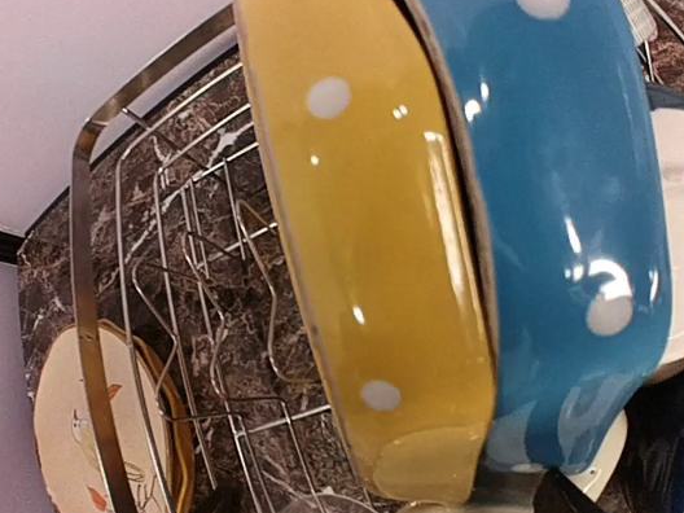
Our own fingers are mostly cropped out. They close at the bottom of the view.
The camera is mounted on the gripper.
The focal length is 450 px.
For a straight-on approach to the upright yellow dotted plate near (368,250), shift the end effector 0.004 meters left and 0.063 meters up.
